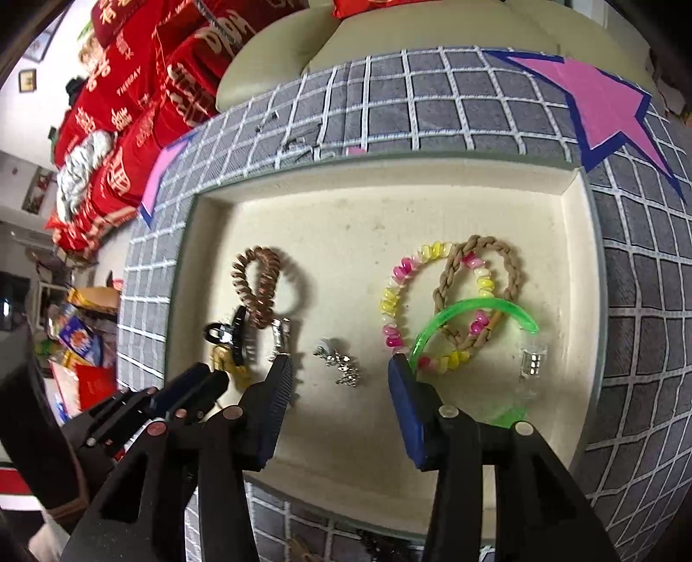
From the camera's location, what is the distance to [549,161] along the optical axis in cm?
9.8

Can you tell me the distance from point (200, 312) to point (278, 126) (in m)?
0.195

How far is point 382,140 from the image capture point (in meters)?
0.174

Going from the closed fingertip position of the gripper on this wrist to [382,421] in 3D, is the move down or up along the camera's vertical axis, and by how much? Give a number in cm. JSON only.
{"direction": "down", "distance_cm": 3.8}

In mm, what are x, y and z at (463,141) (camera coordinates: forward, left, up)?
(150, -87, 108)

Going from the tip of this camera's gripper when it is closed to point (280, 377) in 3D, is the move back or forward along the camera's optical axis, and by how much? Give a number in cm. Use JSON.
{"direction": "back", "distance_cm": 2.8}

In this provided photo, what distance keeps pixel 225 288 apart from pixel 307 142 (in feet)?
0.473

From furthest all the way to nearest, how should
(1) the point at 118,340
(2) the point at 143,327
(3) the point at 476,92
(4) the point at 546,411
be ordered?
(1) the point at 118,340 > (2) the point at 143,327 > (3) the point at 476,92 > (4) the point at 546,411

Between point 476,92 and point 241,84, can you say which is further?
point 241,84

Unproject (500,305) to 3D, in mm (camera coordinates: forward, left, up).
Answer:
(116, -81, -5)

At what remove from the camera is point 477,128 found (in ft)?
0.479

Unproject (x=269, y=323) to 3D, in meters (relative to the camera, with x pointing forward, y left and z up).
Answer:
(0.170, 0.046, -0.018)

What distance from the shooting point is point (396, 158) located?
0.445 feet

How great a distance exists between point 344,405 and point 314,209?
0.135 metres

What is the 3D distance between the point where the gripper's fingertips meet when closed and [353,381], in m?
0.029

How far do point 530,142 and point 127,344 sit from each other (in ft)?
1.634

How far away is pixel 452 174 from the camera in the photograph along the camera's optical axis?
0.137 meters

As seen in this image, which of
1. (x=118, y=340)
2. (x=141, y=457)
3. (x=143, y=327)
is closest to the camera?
(x=141, y=457)

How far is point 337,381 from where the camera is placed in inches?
6.20

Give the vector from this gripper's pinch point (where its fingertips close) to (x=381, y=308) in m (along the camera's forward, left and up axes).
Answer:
(0.022, -0.023, 0.029)

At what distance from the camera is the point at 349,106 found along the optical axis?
0.633ft

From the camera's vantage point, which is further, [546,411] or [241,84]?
[241,84]

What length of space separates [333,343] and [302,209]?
10.0 cm

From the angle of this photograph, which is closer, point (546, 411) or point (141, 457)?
point (141, 457)

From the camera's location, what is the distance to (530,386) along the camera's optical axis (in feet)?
0.373

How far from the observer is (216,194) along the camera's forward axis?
203mm
